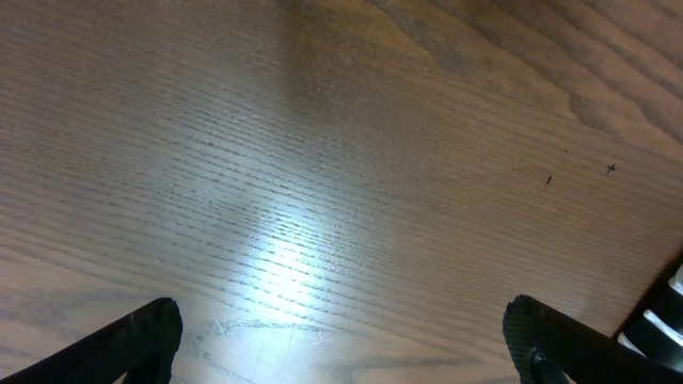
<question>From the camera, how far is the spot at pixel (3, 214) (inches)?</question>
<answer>7.6 in</answer>
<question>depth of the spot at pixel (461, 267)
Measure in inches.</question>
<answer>9.0 in</answer>
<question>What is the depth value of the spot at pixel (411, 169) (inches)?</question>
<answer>7.8 in</answer>
